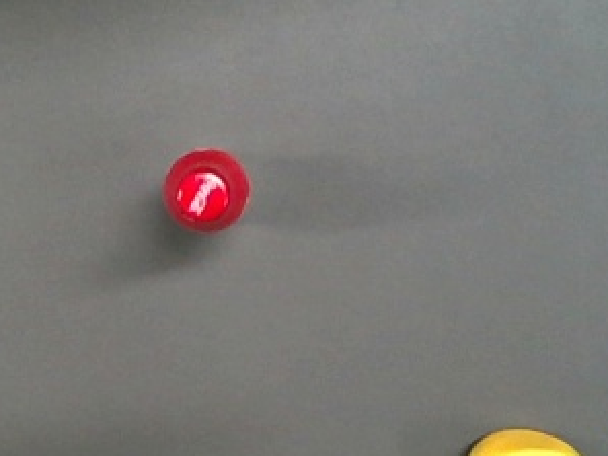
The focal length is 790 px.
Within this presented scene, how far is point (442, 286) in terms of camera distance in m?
0.63

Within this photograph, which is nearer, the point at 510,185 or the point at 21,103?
the point at 21,103

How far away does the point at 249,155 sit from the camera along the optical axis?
1.974ft

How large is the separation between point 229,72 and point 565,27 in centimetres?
25.1

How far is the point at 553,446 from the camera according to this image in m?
0.62

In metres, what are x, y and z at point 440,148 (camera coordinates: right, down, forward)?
(0.100, -0.059, 0.618)

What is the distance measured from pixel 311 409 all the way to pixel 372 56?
0.898ft

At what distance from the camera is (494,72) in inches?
24.38

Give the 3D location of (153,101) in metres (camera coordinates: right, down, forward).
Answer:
(-0.114, -0.095, 0.590)

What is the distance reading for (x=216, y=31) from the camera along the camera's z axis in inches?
23.33

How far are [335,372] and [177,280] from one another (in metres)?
0.14

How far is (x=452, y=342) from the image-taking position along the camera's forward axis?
0.63 meters

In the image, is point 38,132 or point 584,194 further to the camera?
point 584,194

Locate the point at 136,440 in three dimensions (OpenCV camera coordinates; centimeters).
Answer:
(-13.2, 16.8, 60.7)

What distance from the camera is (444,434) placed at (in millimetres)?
636

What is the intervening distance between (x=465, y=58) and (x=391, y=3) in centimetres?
6.9

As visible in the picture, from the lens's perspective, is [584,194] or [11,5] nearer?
[11,5]

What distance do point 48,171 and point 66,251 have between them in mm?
63

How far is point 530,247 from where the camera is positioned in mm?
632

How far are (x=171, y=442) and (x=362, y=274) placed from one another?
0.653ft

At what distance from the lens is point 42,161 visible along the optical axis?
58.3cm
